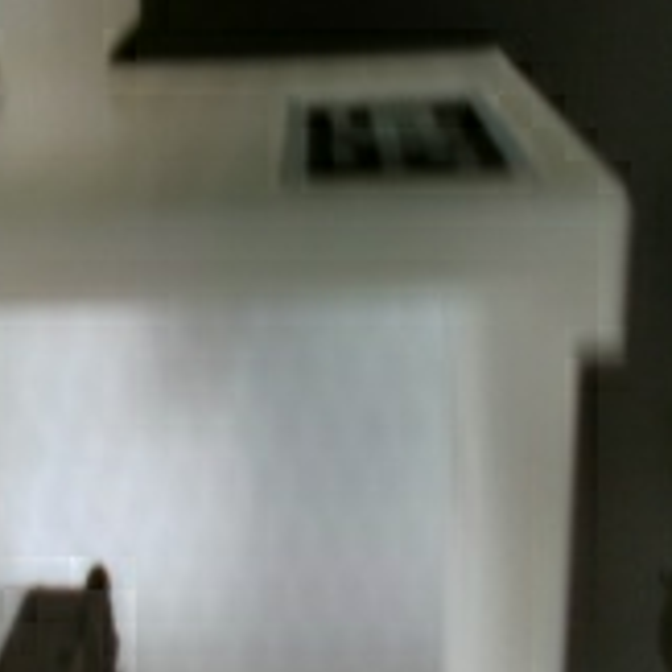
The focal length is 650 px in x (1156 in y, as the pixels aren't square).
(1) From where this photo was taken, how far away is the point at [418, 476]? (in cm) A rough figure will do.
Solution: 11 centimetres
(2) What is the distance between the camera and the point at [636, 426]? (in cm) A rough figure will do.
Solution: 11 centimetres
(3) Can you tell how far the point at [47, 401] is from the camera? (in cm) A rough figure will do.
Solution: 11 centimetres
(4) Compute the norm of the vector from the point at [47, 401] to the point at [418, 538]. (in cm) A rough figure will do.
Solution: 6 centimetres
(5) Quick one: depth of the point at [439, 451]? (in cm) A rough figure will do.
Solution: 11 centimetres
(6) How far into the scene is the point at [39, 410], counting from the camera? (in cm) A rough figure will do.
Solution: 11 centimetres
